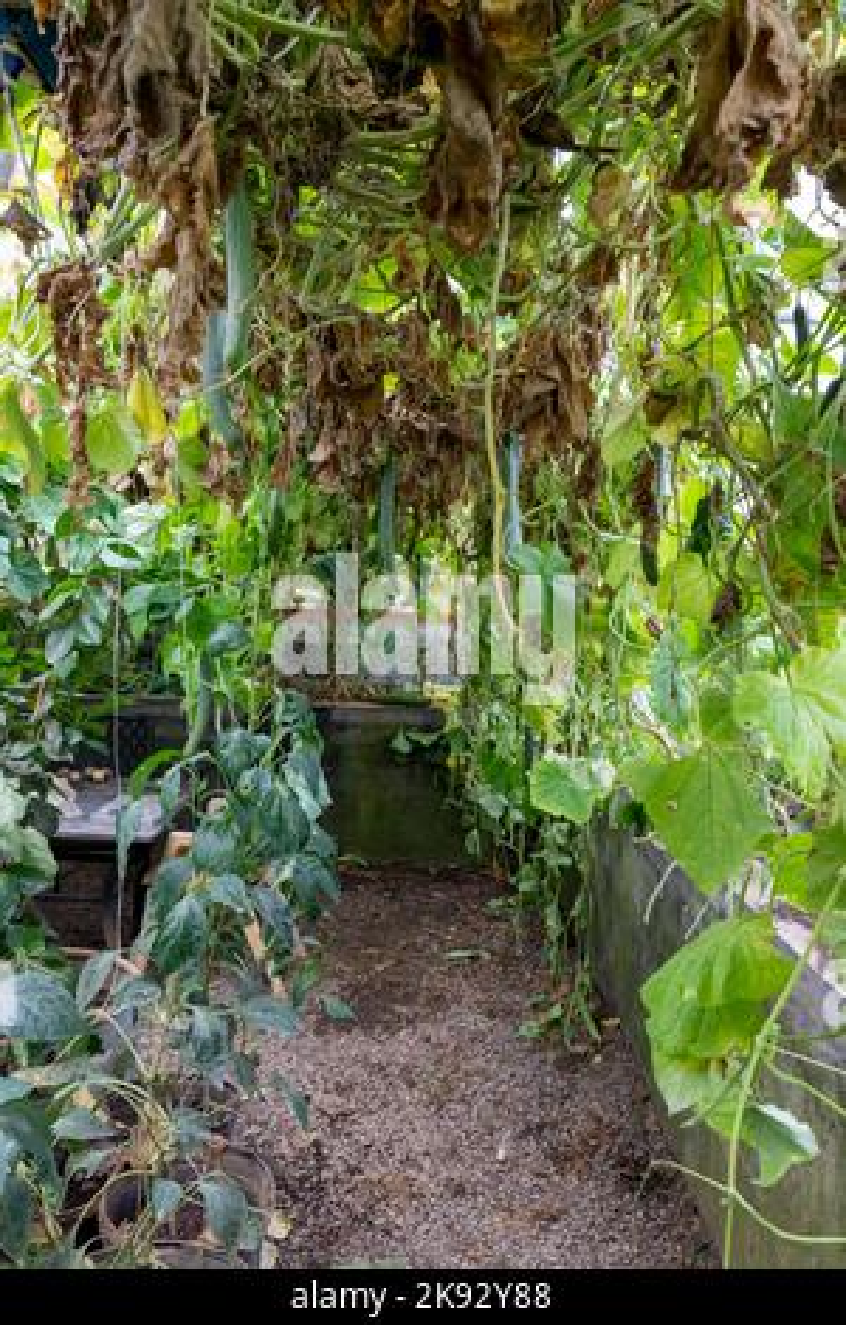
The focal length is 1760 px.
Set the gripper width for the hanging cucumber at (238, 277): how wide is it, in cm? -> 4.5
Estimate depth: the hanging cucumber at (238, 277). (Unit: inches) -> 110.0
